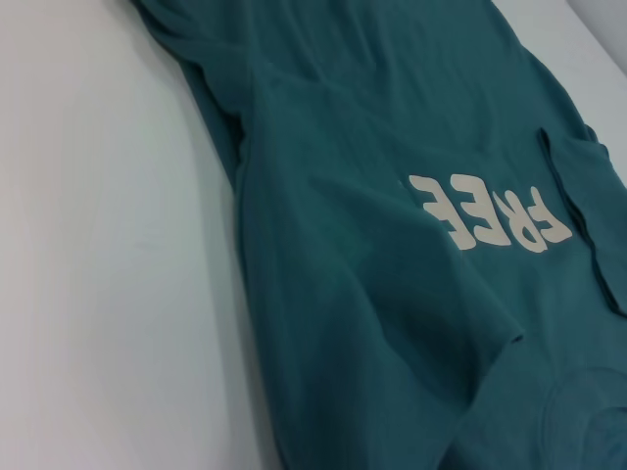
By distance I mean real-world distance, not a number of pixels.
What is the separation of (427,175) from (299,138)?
0.341 feet

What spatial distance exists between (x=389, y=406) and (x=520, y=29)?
0.61 meters

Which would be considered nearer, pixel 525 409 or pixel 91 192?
pixel 91 192

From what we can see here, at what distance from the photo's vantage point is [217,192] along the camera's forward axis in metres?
0.27

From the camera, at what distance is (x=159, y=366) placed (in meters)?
0.21

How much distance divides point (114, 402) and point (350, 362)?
3.34 inches

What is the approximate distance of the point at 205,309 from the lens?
230mm

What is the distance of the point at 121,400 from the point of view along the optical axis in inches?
7.59

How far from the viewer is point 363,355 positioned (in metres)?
0.23

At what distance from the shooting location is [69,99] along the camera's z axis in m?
0.26

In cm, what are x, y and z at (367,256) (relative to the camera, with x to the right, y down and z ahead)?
(2.8, 0.8, 27.9)

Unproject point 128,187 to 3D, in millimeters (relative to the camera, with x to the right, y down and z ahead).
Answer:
(-73, -21, 244)

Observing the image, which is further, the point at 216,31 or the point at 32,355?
the point at 216,31

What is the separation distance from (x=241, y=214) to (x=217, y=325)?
5.8 centimetres

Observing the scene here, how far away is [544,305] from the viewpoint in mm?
363

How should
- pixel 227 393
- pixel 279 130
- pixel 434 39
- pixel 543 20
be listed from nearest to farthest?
1. pixel 227 393
2. pixel 279 130
3. pixel 434 39
4. pixel 543 20

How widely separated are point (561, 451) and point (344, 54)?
0.908 ft

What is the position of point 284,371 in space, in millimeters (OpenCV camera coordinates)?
(-8, 50, 222)

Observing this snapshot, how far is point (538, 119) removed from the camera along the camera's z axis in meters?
0.54

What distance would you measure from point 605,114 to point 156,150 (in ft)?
1.96

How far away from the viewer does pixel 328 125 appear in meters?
0.34

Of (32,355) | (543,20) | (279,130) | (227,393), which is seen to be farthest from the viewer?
(543,20)

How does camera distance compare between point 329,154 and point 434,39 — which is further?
point 434,39
